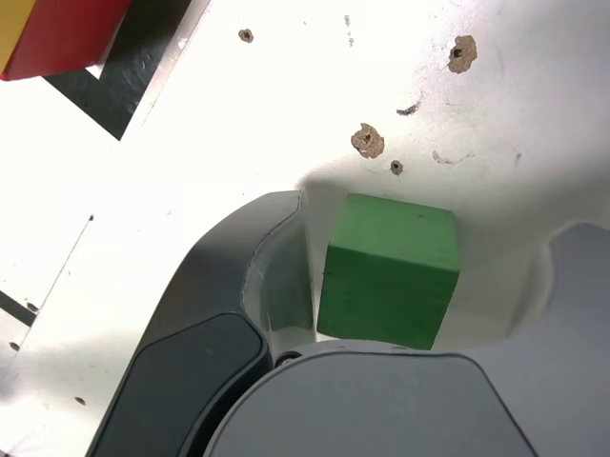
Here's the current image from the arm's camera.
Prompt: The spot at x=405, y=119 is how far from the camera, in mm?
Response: 129 mm

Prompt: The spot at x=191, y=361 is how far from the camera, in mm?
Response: 66 mm

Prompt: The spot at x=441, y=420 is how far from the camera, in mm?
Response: 50 mm

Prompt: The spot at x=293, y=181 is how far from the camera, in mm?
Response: 152 mm

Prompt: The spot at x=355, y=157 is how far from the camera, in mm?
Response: 140 mm

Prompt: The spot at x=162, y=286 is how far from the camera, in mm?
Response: 205 mm

